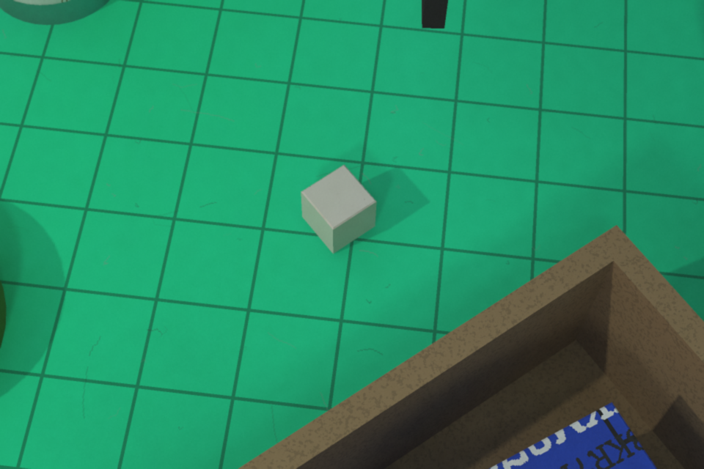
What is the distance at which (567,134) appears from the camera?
0.526 metres

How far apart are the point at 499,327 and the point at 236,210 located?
15.4 cm

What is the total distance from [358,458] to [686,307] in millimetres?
128

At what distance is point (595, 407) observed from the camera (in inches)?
18.11

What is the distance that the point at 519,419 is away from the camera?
18.00 inches

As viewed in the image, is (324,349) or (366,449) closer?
(366,449)

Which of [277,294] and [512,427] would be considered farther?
[277,294]

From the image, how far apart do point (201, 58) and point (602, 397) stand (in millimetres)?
243

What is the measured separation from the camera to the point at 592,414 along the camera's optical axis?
1.275 feet

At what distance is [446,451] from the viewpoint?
45.1 centimetres

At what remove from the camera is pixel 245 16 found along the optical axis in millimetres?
556

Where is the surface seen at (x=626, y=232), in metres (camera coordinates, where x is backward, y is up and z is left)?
(-0.502, 0.001, -0.121)

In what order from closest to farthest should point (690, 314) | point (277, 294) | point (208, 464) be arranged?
point (690, 314)
point (208, 464)
point (277, 294)

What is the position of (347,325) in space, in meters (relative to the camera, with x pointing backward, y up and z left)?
(-0.479, -0.038, 0.002)

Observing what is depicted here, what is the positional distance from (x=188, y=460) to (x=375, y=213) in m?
0.129

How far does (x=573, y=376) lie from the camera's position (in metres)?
0.466

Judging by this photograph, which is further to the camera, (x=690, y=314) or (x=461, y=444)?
(x=461, y=444)

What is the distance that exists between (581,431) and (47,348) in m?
0.222

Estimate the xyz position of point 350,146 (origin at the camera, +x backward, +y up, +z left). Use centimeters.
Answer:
(-52.1, 4.0, 0.1)

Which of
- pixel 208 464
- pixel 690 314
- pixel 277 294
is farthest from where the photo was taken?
pixel 277 294

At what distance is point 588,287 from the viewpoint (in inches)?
16.49

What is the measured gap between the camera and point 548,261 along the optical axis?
0.495 meters

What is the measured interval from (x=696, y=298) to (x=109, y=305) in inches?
9.80
